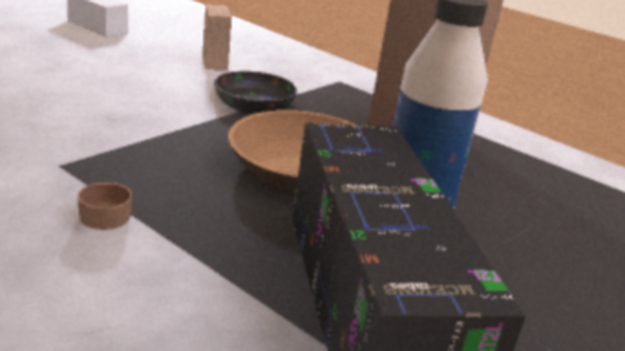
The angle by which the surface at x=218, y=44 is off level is 90°.
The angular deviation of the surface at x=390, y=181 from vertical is 90°.
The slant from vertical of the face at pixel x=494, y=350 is 0°.
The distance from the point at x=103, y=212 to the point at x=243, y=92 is 266 mm.
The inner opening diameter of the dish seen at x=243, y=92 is 74 mm.
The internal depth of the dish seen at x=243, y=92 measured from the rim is 14 mm.
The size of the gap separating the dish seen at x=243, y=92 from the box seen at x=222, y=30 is 48 mm.
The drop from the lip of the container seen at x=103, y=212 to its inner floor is 14 mm.
